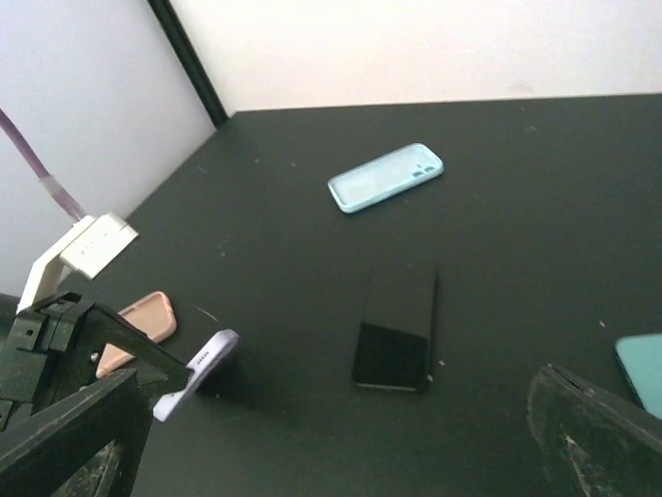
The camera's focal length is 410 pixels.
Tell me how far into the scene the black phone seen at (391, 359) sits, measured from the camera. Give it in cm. That's 37.7 cm.
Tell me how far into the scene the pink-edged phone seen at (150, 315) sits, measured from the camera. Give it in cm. That's 51.5 cm.
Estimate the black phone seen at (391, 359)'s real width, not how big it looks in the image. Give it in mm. Probably around 71 mm.
